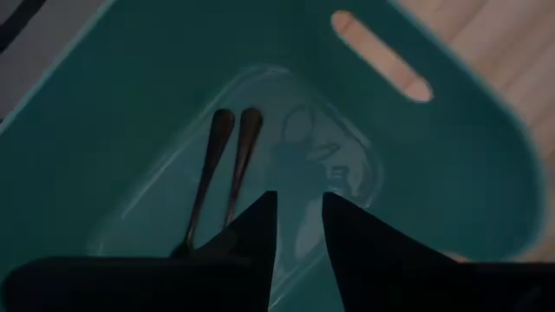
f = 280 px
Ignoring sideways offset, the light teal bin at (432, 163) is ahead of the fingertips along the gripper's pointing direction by 51 millimetres.
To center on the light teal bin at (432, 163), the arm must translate right.
